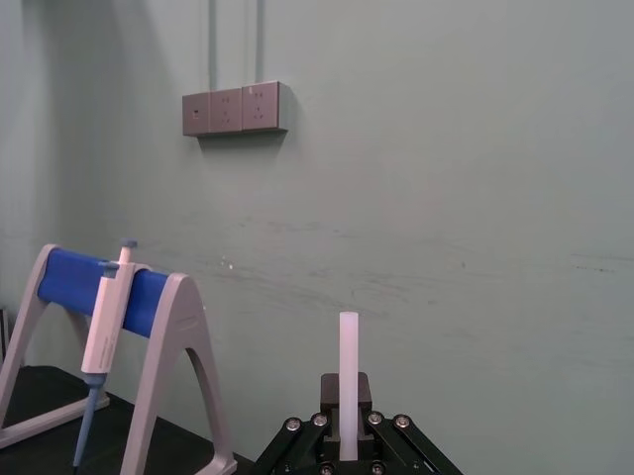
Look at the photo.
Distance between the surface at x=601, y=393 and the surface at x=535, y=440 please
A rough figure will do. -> 5 inches or so.
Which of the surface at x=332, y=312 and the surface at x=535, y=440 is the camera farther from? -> The surface at x=332, y=312, I'd say.
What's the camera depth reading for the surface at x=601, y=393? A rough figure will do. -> Looks like 21 inches.
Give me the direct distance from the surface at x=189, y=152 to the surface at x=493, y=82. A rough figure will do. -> Around 26 inches.
